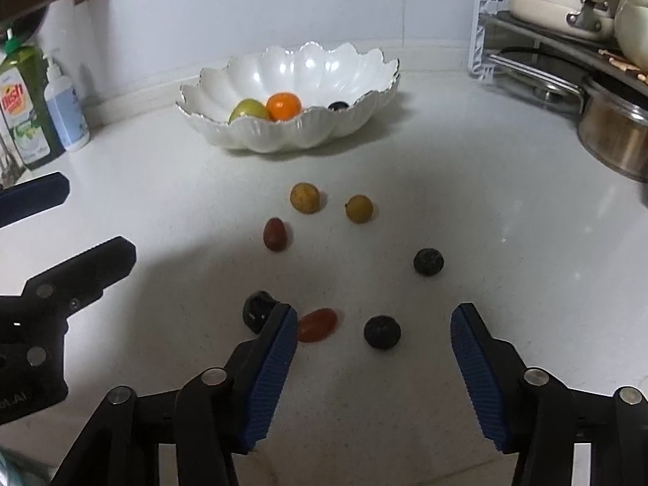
In this photo, the way the dark berry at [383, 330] must go, left or right, to reach the orange fruit at [284, 107] is left.
the orange fruit at [284, 107] is the destination; in depth from the camera, the dark berry goes farther
The orange fruit at [284, 107] is the target; the vertical direction the dark berry needs to travel in the image is up.
the dark berry is the destination; in depth from the camera, the white scalloped bowl at [320, 77] goes closer
The vertical direction in the picture that takes the dark berry to the white scalloped bowl at [320, 77] is up.
